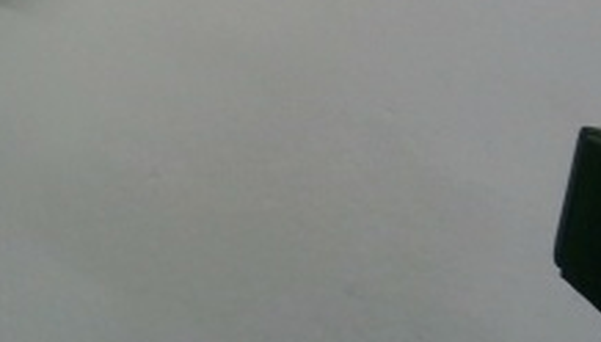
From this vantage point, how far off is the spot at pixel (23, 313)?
19.3 cm
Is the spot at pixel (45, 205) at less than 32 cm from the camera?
yep
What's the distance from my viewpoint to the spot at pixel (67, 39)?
25.1 cm
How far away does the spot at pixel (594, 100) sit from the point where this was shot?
25.2 cm
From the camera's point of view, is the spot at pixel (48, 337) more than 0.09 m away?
yep
